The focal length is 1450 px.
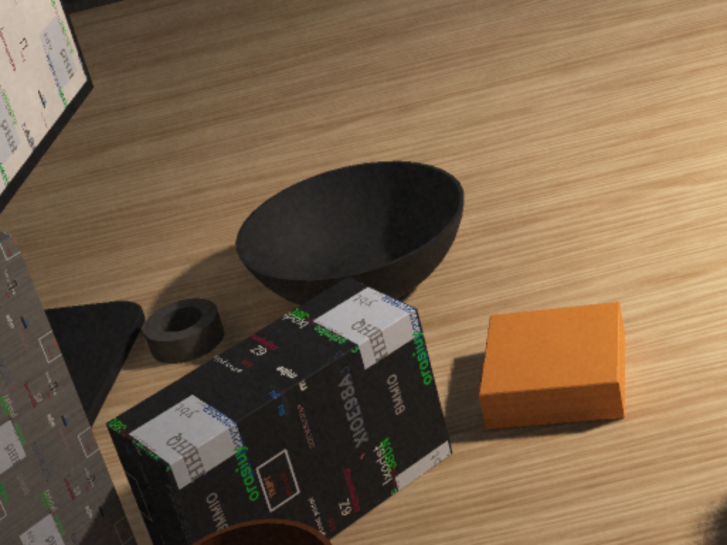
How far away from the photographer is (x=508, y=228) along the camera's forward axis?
3.500 ft

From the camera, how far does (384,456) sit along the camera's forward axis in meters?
0.818

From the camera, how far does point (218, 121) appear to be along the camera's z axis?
1367 millimetres

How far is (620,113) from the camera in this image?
1.188m

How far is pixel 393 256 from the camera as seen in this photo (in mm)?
1061

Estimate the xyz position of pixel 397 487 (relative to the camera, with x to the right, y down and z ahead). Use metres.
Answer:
(0.020, 0.124, 0.831)

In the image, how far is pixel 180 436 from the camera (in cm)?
74.6

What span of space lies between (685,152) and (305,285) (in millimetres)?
335

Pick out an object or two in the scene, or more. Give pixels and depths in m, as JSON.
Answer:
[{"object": "box", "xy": [288, 423], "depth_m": 0.768}, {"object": "bowl", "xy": [353, 230], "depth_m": 1.088}]

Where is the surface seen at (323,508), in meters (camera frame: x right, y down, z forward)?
(-0.022, 0.131, 0.801)

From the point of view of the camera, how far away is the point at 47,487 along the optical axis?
71.5 cm

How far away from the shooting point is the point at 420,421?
2.716 ft

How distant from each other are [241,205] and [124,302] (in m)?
0.161

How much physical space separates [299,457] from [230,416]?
0.168ft

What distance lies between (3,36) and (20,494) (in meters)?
0.477
